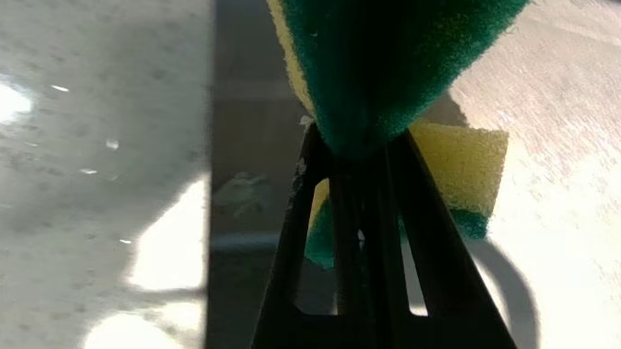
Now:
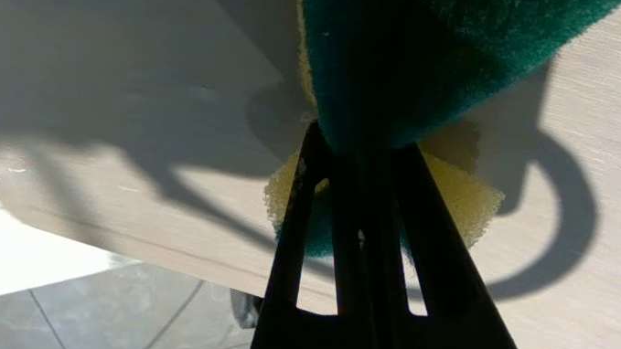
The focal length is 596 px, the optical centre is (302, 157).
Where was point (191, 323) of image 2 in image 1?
out of view
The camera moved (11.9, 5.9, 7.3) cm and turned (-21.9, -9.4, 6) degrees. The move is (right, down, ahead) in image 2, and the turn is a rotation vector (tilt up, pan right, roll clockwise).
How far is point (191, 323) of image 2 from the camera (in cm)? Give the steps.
Same point in image 1: out of view, so can't triangulate
Depth ~ 142.5 cm
